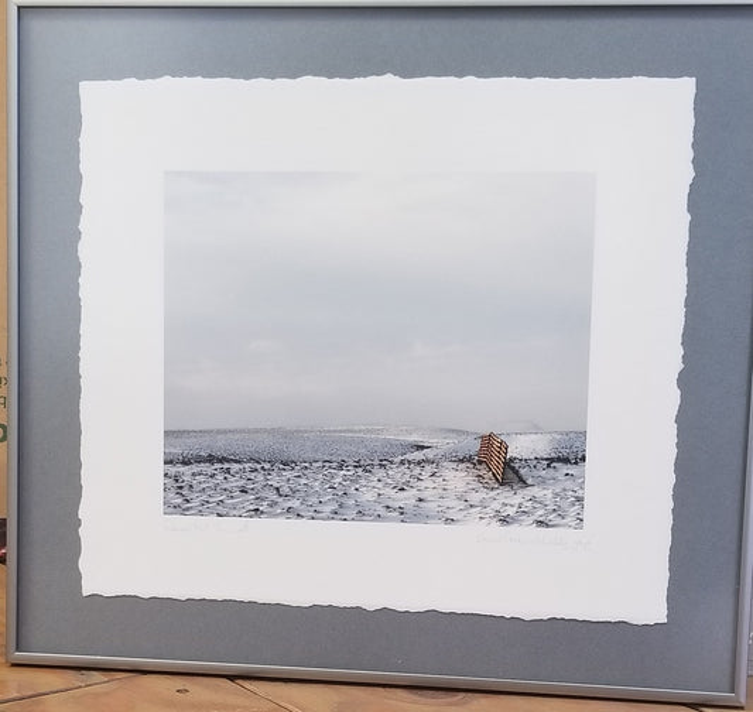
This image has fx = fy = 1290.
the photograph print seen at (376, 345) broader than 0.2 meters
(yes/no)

Yes

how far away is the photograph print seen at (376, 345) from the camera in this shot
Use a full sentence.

In camera coordinates, the photograph print seen at (376, 345) has a depth of 0.882 meters.

